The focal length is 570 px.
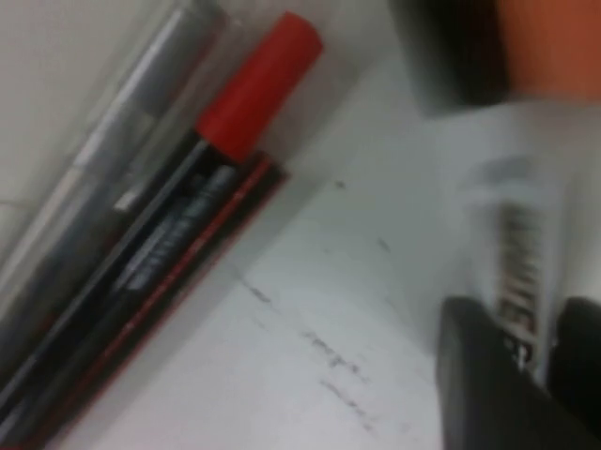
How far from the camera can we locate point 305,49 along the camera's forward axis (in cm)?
11.4

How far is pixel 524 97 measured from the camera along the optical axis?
123 millimetres

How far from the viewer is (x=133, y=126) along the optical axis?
118 millimetres

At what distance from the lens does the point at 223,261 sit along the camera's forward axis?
13.0cm

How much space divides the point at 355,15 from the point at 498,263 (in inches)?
2.56

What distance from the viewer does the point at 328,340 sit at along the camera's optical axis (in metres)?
0.137

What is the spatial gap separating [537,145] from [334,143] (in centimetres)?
4.6

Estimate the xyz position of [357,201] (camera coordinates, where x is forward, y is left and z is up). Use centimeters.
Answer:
(12.7, -1.4, 0.7)

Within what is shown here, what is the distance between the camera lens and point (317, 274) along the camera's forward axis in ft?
0.432

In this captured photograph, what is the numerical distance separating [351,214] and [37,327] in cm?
7.5

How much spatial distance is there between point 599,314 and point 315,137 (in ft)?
0.211

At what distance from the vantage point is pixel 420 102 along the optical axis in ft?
0.400

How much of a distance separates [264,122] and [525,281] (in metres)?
0.071

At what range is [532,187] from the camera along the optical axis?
129 millimetres

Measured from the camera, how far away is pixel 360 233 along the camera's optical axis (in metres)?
0.130

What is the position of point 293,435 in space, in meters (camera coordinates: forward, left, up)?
(0.145, 0.000, -0.052)

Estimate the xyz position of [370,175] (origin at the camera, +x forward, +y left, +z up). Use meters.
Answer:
(0.125, -0.017, 0.012)

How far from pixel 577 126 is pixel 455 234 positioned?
35mm
